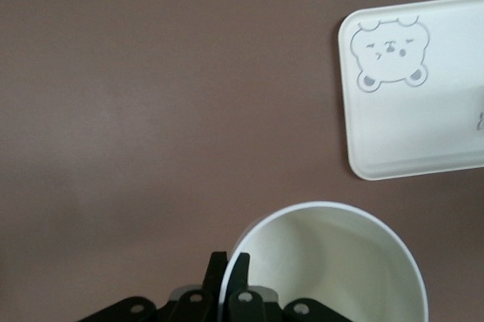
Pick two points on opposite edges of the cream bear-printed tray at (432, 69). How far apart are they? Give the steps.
True span ≈ 22.3 cm
Opposite edges: (428, 2), (449, 170)
Apparent span = √((449 - 428)² + (170 - 2)²) = 169 px
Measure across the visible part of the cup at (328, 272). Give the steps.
True span ≈ 8.9 cm
Opposite edges: (231, 255), (425, 289)
Apparent span = √((425 - 231)² + (289 - 255)²) = 197 px
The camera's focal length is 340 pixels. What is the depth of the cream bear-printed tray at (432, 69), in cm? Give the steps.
Distance from the camera = focal length · true span / apparent span = 340 · 22.3 / 169 = 44.9 cm
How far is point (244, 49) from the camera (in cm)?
44.3
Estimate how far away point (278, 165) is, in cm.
46.3
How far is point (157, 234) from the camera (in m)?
0.48
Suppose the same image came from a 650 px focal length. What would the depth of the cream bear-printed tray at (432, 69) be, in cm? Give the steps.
Distance from the camera = focal length · true span / apparent span = 650 · 22.3 / 169 = 85.8 cm
